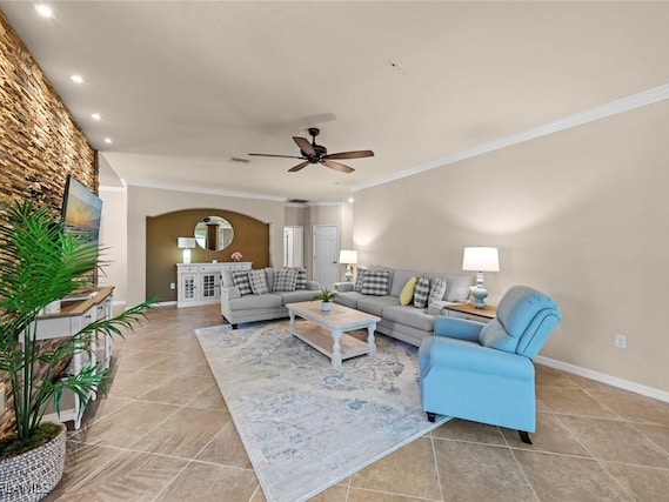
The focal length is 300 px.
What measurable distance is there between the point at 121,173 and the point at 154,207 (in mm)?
925

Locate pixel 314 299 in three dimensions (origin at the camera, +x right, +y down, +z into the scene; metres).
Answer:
(-0.32, 0.82, 5.03)

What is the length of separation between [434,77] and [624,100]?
6.06 ft

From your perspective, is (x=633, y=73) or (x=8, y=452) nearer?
(x=8, y=452)

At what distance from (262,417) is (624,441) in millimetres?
2508

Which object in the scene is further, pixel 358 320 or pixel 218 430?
pixel 358 320

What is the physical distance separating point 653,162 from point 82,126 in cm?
572

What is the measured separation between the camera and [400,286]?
184 inches

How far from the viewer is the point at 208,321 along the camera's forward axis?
516cm

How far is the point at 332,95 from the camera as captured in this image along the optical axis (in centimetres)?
265

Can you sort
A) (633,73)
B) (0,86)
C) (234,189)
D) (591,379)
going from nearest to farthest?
(0,86) < (633,73) < (591,379) < (234,189)

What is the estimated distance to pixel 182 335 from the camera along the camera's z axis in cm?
436

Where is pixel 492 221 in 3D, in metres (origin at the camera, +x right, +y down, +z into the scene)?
(2.07, -0.38, 3.80)

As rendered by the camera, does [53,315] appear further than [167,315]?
No

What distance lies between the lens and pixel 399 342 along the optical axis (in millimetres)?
3938

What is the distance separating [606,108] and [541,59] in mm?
1269

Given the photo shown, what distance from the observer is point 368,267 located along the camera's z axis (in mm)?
5537

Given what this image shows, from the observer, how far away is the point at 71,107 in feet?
9.83

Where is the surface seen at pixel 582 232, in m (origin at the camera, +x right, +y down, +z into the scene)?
(2.52, -0.19, 2.91)

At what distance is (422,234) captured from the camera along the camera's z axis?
485 cm

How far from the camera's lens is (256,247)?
25.4 ft

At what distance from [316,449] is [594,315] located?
115 inches

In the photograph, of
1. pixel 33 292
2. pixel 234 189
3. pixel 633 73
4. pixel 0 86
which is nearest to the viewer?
pixel 33 292
